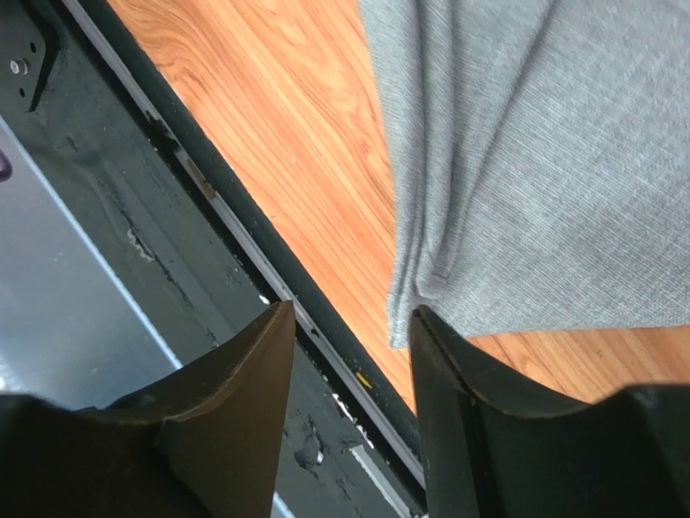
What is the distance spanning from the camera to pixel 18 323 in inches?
19.60

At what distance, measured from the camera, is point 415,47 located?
179mm

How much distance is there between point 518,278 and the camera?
188 mm

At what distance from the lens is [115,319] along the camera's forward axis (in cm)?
37.9

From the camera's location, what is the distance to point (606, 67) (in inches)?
5.86

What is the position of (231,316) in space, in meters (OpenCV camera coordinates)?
(-0.073, 0.037, 0.299)

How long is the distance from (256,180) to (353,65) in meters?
0.084

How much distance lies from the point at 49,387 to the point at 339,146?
49.0 cm

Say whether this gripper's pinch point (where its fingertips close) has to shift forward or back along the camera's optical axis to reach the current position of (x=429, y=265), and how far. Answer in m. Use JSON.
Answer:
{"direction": "forward", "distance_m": 0.041}

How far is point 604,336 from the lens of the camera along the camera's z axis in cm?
18.0

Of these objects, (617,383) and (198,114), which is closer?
(617,383)

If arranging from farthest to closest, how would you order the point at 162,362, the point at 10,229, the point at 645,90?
1. the point at 10,229
2. the point at 162,362
3. the point at 645,90

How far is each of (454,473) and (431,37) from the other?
15.7 cm

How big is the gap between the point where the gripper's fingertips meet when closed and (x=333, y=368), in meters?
0.138

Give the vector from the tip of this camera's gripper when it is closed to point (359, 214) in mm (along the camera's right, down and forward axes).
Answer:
(5, -38, 72)

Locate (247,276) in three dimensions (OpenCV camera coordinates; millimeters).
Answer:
(-59, 11, 280)

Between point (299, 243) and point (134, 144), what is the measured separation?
0.131 metres

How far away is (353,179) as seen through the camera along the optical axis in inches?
8.51

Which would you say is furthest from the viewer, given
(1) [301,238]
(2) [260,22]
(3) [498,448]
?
(1) [301,238]

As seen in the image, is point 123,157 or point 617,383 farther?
point 123,157

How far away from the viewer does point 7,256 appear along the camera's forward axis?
0.450 metres

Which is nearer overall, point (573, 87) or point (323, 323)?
point (573, 87)

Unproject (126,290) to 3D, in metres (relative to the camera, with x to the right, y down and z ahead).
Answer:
(-0.165, 0.024, 0.352)

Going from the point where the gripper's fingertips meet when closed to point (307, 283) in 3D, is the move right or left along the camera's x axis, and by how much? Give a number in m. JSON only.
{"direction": "left", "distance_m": 0.022}

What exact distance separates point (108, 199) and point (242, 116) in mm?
141

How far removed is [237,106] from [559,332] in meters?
0.186

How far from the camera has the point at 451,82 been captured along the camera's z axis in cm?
17.7
